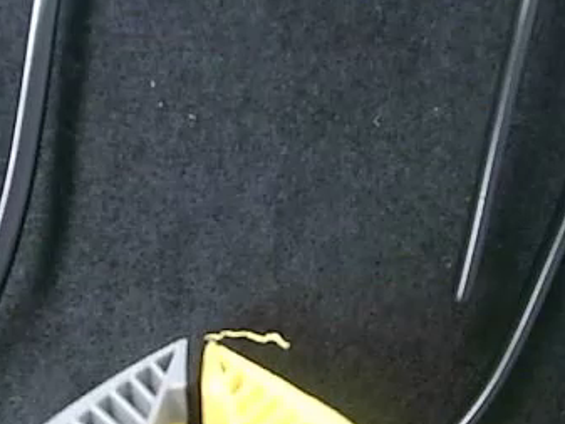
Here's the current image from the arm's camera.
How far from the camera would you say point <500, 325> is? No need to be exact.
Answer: 14 cm
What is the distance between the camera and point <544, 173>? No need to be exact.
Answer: 14 cm
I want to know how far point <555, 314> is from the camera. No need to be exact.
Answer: 14 cm
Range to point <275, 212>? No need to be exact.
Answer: 14 cm
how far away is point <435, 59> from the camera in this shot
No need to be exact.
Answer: 14 cm
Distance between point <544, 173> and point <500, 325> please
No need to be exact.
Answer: 3 cm
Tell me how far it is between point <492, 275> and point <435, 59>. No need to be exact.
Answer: 4 cm
